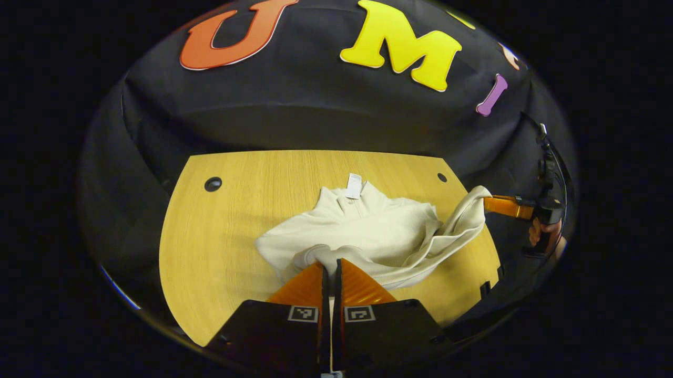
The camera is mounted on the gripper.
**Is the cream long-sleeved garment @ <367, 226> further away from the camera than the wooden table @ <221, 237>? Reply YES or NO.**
YES

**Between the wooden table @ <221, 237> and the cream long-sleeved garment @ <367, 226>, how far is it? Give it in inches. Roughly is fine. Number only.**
14

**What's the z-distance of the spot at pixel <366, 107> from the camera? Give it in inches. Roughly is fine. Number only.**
17

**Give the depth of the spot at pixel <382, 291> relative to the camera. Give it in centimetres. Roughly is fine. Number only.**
9

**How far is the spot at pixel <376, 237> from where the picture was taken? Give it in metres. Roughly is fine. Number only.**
0.39

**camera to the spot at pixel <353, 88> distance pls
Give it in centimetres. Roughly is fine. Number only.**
37

